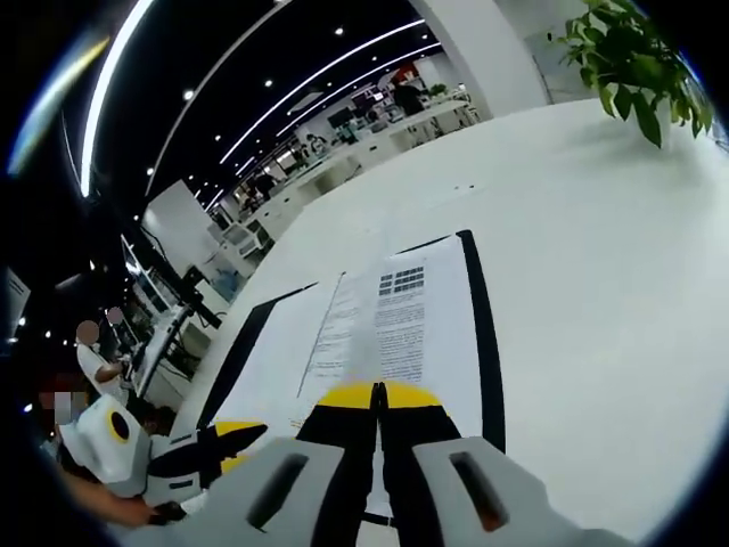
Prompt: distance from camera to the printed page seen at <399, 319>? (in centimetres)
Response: Maybe 23.8 centimetres.

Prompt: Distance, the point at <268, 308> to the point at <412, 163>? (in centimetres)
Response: Best guess: 58.7 centimetres.

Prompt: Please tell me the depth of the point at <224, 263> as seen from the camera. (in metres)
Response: It's about 3.835 metres away.

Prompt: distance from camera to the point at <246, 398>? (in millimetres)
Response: Roughly 281 millimetres from the viewpoint.

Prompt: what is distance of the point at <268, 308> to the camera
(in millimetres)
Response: Depth: 467 millimetres.

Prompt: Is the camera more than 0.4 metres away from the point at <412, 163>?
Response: Yes

